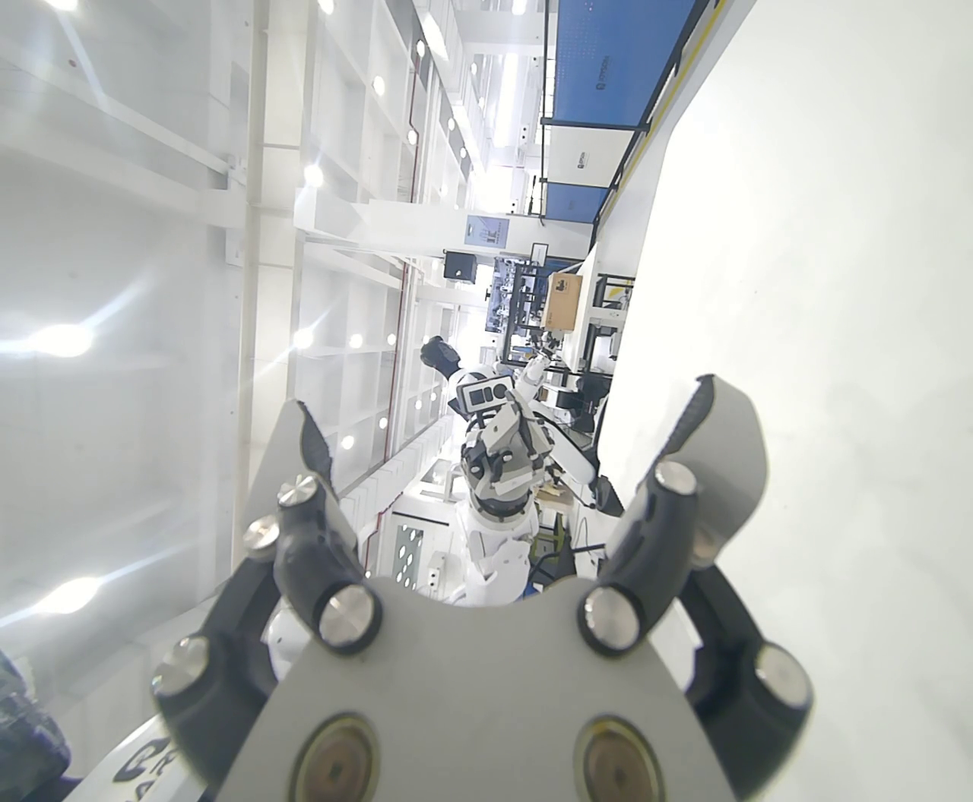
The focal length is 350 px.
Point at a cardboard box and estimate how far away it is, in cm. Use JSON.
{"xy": [562, 285], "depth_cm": 167.6}
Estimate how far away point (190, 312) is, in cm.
349.1
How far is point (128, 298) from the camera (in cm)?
298.7
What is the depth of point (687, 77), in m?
2.196
